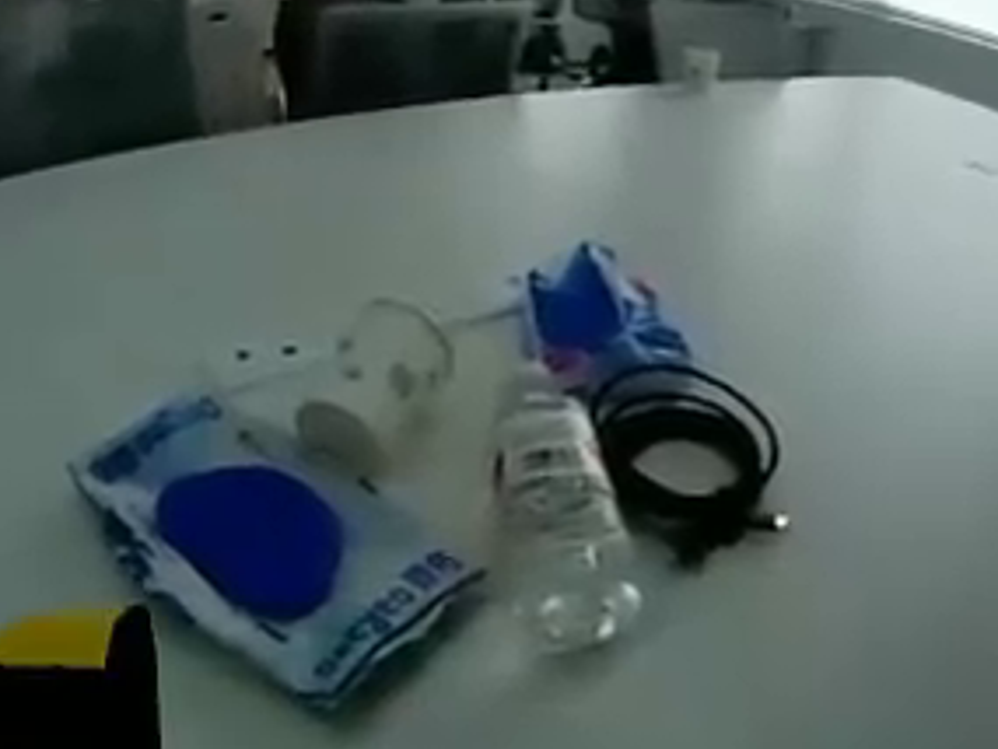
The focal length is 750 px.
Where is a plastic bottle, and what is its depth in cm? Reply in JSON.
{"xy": [569, 558], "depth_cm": 30.3}
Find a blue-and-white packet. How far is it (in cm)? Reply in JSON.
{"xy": [397, 582], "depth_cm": 30.1}
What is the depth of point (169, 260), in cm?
59.7
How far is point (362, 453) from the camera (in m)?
0.374
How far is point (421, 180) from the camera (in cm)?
82.8
